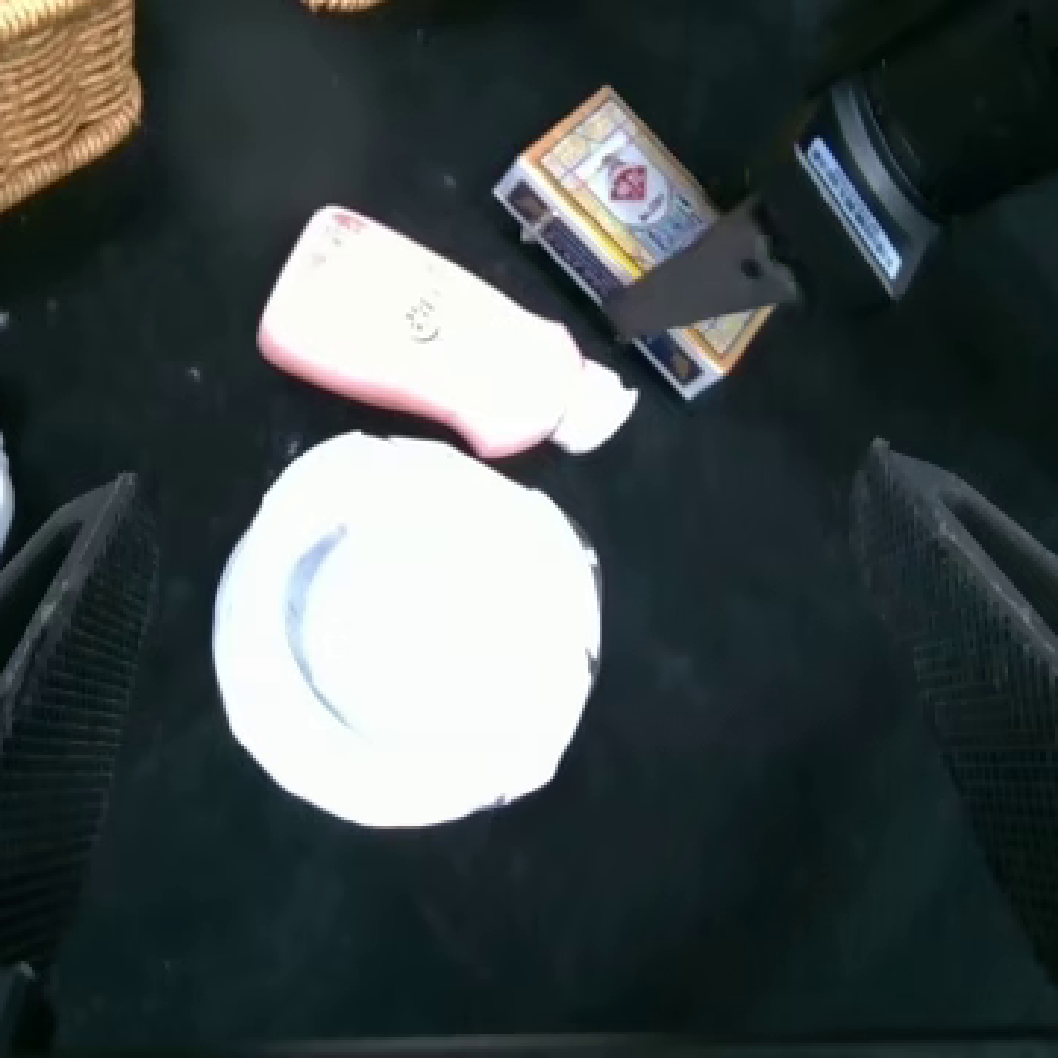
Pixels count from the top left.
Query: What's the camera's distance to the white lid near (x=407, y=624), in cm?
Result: Approx. 24.3 centimeters
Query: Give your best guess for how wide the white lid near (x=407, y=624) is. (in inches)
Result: Approx. 3.9 inches
